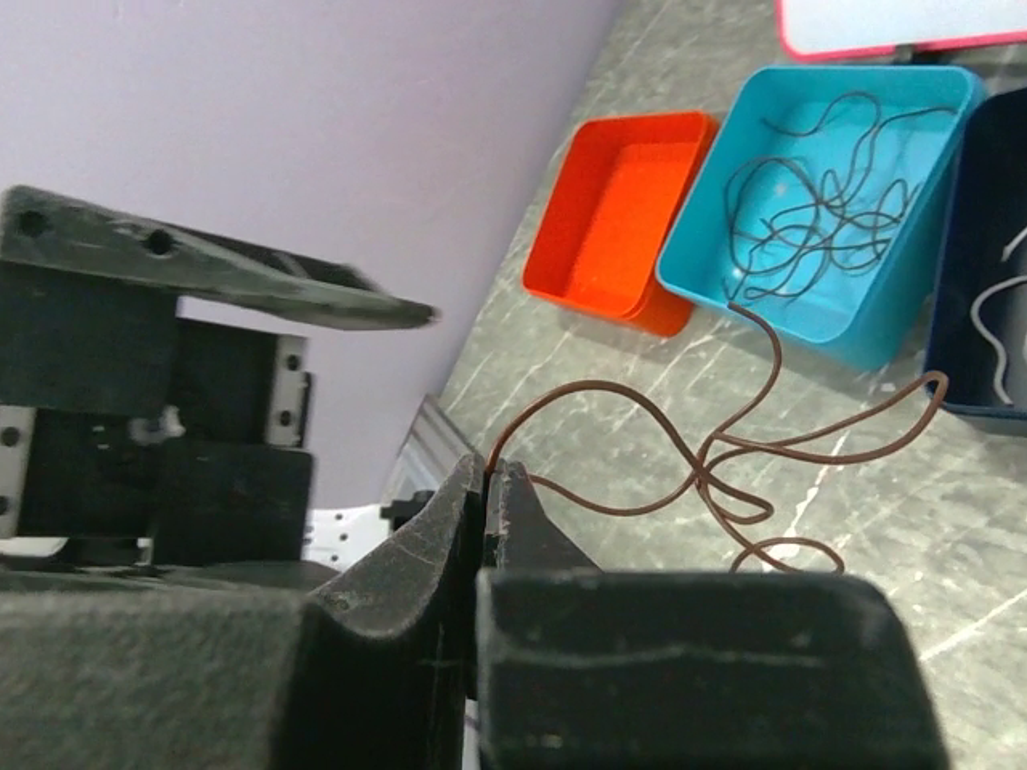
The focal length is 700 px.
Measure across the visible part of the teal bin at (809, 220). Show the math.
Real size ≈ 18.5 cm
Opposite edges: (773, 324), (879, 66)
Size in pixels = √((879 - 773)² + (324 - 66)²) = 279 px
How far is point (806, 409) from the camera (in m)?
0.49
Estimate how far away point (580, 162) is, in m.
0.72
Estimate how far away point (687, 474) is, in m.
0.56
